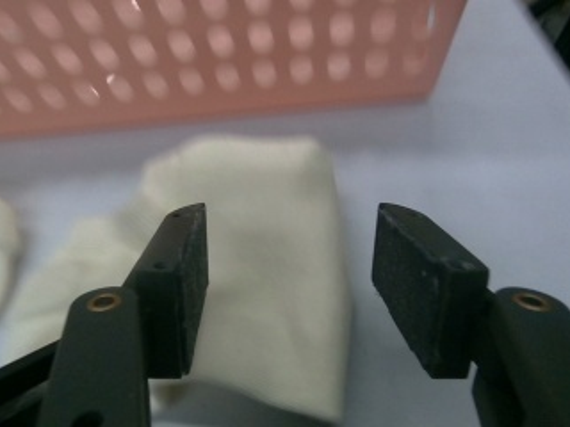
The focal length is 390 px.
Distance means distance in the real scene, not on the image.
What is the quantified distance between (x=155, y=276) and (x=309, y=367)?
0.040m

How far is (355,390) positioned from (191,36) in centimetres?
12.9

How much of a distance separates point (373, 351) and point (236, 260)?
4.9 cm

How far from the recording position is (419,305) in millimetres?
78

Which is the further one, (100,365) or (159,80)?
(159,80)

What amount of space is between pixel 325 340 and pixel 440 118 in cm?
11.9

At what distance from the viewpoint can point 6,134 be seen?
0.561ft

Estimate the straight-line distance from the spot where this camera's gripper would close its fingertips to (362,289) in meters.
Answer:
0.030

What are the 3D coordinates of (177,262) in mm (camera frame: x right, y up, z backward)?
(-20, -9, -70)

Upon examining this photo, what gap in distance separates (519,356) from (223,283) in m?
0.061

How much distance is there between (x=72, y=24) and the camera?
0.131 m

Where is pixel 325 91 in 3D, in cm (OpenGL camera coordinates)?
(1.7, 5.2, -16.5)

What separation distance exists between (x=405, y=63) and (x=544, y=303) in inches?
4.61

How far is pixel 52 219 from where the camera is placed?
146 mm

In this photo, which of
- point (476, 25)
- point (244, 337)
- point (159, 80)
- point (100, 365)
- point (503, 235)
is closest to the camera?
point (100, 365)

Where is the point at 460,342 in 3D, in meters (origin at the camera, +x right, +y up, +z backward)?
(0.032, -0.024, -0.073)

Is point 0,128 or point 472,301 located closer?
point 472,301

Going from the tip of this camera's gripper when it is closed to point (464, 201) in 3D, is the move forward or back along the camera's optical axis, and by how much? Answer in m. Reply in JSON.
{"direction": "forward", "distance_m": 0.029}

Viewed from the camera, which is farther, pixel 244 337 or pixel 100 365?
pixel 244 337

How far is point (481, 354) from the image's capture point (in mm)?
69

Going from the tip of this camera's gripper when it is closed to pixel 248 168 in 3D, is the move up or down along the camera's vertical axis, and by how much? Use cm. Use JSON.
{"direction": "up", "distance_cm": 1.9}

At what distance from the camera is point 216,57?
0.483 ft

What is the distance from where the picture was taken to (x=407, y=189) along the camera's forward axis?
0.479 ft

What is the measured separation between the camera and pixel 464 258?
0.237 feet

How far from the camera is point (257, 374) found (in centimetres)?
8.4

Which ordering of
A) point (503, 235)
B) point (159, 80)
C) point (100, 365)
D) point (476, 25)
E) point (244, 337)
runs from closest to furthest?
point (100, 365) → point (244, 337) → point (503, 235) → point (159, 80) → point (476, 25)

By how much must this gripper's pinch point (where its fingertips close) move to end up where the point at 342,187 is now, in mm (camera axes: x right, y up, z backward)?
(20, 16, -35)
